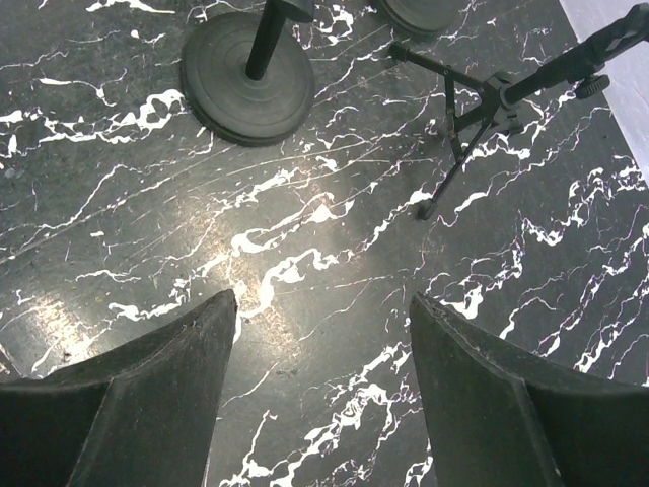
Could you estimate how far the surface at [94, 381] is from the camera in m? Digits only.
0.066
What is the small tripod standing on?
The small tripod is standing on a dark floor with white, marble-like veins.
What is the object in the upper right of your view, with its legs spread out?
It is a small black tripod.
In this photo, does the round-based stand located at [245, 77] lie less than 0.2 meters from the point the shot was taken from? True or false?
false
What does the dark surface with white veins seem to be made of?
It seems to be made of polished marble or a similar veined stone.
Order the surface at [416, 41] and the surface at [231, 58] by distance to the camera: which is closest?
surface at [231, 58]
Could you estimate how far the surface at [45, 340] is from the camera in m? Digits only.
0.277
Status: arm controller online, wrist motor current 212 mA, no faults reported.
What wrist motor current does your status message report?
The status message reports a wrist motor current of 212 mA.
